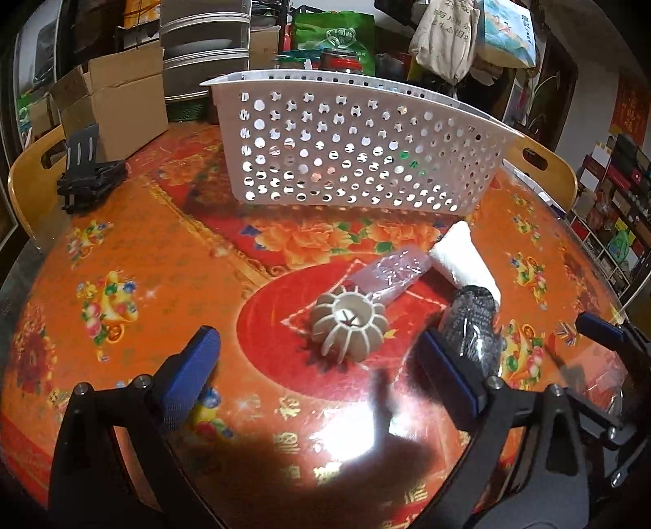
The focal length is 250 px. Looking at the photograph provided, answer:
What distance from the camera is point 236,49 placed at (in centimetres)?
42.3

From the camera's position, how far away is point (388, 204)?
235 mm

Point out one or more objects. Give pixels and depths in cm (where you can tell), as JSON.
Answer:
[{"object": "cardboard box", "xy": [118, 101]}, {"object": "clear plastic bag", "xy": [390, 272]}, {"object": "white perforated basket", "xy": [349, 150], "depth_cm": 18.5}, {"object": "folded white cloth", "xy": [464, 260], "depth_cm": 17.1}, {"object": "black folded stand", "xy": [87, 171]}]

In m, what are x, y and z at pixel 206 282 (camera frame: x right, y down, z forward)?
(-0.083, 0.019, 0.171)

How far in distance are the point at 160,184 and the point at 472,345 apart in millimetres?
354

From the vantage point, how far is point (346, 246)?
21.2cm

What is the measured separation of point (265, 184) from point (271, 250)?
0.193 feet

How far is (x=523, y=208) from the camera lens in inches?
12.90

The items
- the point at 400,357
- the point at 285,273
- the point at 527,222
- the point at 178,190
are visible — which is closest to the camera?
the point at 400,357

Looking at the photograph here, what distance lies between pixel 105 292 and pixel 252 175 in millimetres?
164

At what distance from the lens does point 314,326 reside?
0.127 metres

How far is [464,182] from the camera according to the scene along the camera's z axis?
0.695ft

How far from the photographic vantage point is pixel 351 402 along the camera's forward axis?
0.123 m

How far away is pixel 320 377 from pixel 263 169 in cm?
16.1

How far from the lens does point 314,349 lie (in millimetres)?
145

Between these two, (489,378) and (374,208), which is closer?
(489,378)

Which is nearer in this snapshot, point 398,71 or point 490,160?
point 490,160

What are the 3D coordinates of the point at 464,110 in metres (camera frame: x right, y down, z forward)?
(0.197, -0.199, 0.254)
